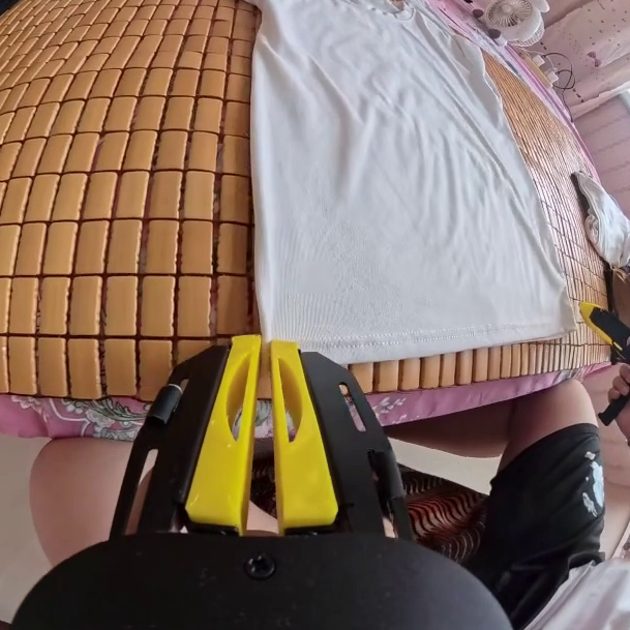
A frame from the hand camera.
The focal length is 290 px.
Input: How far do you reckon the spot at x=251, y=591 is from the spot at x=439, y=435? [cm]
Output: 57.6 cm
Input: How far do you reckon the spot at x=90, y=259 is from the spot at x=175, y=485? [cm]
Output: 15.1 cm
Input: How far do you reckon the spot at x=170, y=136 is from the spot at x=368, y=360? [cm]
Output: 21.0 cm
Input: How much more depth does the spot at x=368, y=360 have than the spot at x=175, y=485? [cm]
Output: 13.8 cm
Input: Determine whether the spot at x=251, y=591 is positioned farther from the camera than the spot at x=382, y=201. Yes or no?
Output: No
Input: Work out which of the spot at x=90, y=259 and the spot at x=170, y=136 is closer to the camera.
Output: The spot at x=90, y=259
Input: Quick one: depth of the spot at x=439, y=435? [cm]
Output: 51.8 cm
